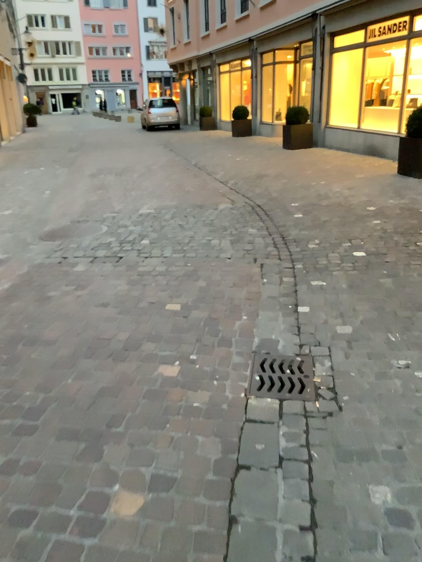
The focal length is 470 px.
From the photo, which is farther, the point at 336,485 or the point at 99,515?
the point at 336,485

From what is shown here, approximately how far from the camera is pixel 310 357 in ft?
8.30

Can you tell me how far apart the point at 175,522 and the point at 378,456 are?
0.80 metres

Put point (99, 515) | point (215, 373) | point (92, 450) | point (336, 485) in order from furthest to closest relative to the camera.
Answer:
point (215, 373)
point (92, 450)
point (336, 485)
point (99, 515)

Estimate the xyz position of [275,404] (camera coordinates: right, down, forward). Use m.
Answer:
(0.30, 0.59, 2.15)

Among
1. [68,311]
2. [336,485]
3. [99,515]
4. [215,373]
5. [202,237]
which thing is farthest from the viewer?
[202,237]

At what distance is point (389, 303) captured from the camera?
10.2 feet

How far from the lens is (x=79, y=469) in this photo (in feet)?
5.72

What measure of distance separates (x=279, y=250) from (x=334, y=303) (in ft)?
3.99

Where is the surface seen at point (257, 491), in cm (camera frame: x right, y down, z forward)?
(17, 77, 165)

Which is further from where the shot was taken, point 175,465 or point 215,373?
point 215,373

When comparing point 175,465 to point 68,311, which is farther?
point 68,311

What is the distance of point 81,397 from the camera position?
86.0 inches

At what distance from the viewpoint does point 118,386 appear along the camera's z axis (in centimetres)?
227

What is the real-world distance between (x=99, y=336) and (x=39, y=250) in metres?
2.08

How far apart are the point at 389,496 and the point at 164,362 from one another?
126 cm

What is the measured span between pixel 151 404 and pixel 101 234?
304 cm

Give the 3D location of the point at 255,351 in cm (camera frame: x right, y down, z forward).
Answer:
(25, 43, 261)

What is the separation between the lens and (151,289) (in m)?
3.42

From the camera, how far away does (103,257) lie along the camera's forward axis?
13.8 feet

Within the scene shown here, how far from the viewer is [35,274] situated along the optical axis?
3836 mm

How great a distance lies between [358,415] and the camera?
2.04m

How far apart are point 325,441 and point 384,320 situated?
4.02ft
